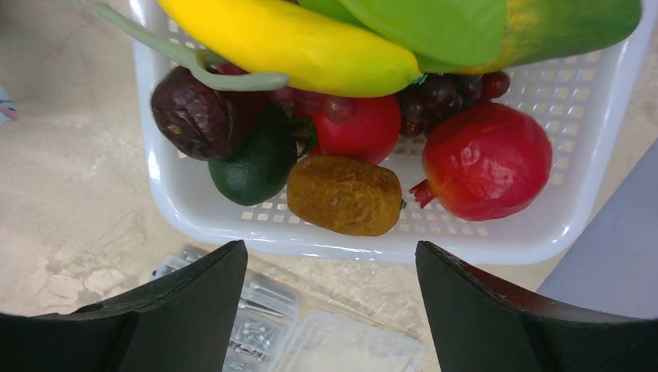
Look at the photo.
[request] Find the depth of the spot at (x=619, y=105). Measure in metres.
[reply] That's 0.182 m.
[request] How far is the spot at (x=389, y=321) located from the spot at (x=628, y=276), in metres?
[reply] Looks like 0.214 m.
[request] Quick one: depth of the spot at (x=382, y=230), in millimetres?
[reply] That's 191 mm.
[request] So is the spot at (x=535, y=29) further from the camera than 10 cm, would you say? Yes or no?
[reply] yes
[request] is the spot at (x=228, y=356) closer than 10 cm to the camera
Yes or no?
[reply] no
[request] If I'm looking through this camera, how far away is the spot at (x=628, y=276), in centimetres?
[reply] The camera is 28.1 cm from the spot at (x=628, y=276).
